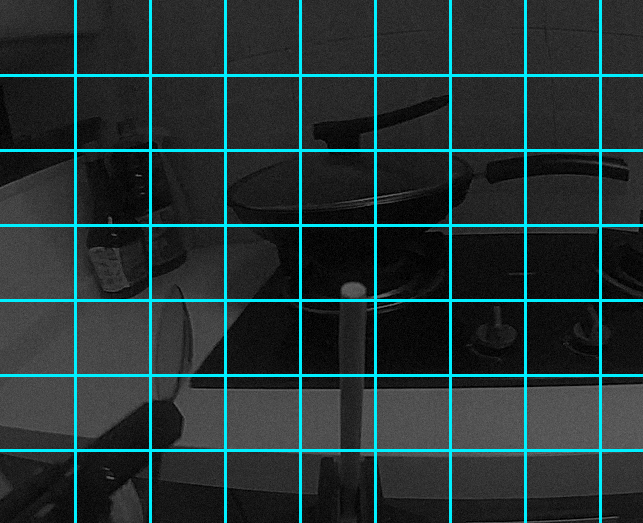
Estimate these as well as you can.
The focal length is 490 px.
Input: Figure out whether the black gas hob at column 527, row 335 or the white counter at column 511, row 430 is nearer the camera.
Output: The nearer one is the white counter.
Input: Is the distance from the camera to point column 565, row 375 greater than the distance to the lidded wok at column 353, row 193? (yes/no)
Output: no
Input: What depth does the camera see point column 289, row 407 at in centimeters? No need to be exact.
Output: It's about 43 cm away.
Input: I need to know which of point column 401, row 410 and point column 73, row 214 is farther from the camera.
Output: Point column 73, row 214 is more distant.
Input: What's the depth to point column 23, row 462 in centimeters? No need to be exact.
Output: Around 51 cm.
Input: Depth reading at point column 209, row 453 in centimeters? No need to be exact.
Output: Depth: 39 cm.
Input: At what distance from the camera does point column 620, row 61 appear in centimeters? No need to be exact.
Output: I'd say 69 cm.
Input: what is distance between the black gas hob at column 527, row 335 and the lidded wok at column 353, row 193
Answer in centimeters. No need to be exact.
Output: approx 23 cm
